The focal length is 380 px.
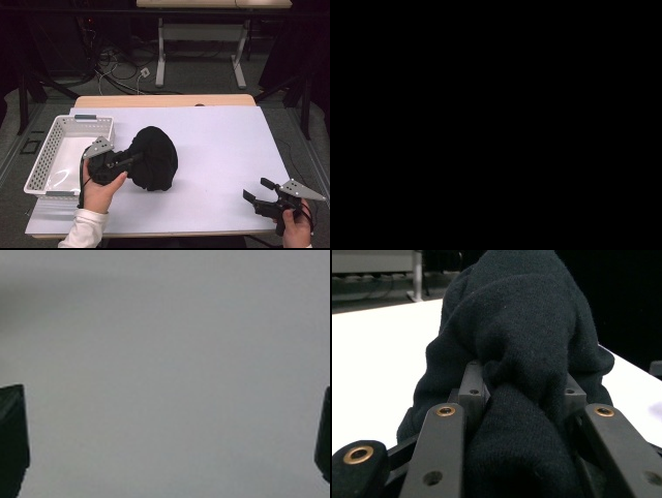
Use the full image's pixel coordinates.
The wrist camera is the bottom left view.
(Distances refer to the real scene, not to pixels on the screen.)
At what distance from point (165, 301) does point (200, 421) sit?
0.133 meters

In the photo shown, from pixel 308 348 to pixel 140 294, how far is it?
143 millimetres

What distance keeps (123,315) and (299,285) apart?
13.5 centimetres

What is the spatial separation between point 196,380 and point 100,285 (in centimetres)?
16.1

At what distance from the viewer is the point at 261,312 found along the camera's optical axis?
273mm

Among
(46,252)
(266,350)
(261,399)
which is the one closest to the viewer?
(261,399)

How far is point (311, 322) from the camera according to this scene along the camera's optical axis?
25.5cm

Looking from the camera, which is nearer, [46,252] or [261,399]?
[261,399]

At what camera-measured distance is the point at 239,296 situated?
293 millimetres

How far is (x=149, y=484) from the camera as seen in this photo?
0.174 m

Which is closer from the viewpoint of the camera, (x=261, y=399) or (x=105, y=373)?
(x=261, y=399)

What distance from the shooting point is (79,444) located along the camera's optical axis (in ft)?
0.646

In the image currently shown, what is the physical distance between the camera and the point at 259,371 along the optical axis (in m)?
0.225

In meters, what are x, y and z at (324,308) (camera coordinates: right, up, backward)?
(0.107, 0.044, -0.266)

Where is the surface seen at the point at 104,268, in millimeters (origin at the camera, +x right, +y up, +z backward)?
(-60, 103, -368)

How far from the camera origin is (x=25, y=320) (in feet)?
1.005

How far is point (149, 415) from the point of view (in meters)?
0.208

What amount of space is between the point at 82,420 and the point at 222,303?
14.1 cm

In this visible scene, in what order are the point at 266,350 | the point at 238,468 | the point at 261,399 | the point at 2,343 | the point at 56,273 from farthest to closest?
the point at 56,273
the point at 2,343
the point at 266,350
the point at 261,399
the point at 238,468

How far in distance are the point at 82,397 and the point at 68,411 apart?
0.013m

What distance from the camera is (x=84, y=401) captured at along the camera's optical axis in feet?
0.731

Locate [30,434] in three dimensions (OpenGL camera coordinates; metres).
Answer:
(-0.075, -0.034, -0.207)

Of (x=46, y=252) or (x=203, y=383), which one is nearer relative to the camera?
(x=203, y=383)
